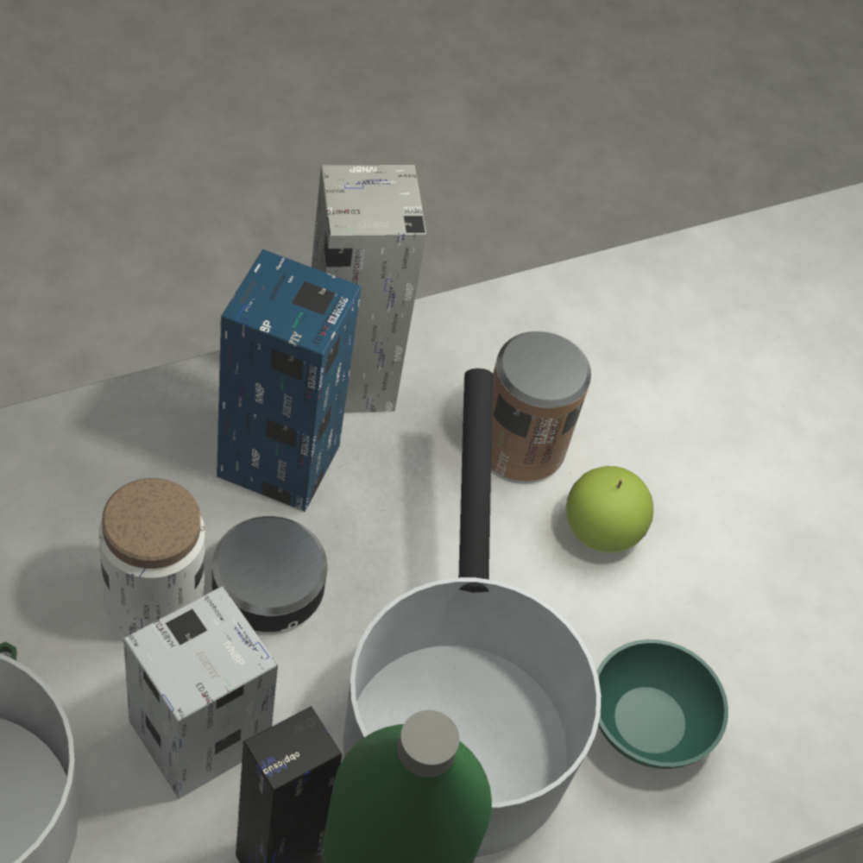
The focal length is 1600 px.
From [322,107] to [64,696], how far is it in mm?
1473

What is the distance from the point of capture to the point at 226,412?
1.181m

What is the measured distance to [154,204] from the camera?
2.278 metres

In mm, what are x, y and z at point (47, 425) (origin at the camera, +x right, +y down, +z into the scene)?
(-305, -4, 1264)

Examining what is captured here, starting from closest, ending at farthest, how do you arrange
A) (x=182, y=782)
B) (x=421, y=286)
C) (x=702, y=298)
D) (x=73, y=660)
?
(x=182, y=782) < (x=73, y=660) < (x=702, y=298) < (x=421, y=286)

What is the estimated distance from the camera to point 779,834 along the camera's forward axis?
113.9cm

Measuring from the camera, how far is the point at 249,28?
8.257 feet

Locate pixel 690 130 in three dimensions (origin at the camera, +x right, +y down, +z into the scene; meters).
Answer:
(0.407, -0.473, 2.507)

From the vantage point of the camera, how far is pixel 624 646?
3.847 feet

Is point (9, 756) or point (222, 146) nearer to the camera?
point (9, 756)

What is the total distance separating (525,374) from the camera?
3.979 ft

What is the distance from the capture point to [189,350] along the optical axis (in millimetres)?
2134

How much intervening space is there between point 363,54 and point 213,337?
0.621 metres

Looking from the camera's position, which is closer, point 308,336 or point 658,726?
point 308,336

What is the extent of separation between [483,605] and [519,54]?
1.597m

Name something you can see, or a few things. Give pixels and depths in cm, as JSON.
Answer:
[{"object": "pot", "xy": [483, 662], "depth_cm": 118.6}]

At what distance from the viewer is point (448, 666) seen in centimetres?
118.0

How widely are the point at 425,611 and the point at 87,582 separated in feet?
0.844
